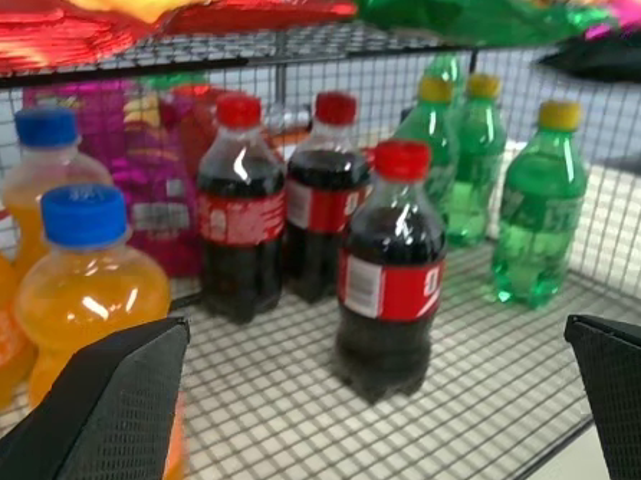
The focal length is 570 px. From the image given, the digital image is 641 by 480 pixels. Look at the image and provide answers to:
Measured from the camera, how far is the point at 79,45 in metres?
0.140

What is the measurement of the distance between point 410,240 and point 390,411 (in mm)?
108

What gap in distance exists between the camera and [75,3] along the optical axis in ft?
0.474

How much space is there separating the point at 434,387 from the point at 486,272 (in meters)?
0.169

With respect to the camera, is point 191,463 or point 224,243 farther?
point 224,243

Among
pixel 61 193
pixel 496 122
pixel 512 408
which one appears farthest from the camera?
pixel 496 122

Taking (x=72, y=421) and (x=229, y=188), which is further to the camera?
(x=229, y=188)

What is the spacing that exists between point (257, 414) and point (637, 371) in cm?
27.1

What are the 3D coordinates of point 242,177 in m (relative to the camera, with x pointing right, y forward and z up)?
(-0.049, 0.358, 0.039)

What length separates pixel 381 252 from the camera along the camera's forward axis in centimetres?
30.0

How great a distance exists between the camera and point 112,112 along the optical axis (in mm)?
475

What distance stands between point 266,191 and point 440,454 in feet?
0.624

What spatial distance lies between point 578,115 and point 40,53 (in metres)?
0.368

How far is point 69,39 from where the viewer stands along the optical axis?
0.140 metres

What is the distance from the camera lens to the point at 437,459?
0.300 metres

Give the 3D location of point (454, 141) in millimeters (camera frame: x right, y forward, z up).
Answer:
(110, 468, 80)

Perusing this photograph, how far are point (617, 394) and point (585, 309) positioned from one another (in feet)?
1.317

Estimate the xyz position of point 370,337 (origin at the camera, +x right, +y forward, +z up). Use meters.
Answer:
(0.028, 0.317, -0.055)

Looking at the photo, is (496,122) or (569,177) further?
(496,122)

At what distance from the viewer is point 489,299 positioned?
453mm

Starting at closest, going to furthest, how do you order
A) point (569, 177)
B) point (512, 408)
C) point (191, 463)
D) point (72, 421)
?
point (72, 421) < point (191, 463) < point (512, 408) < point (569, 177)

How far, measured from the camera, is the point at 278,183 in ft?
1.226

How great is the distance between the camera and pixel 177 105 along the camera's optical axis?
1.699ft
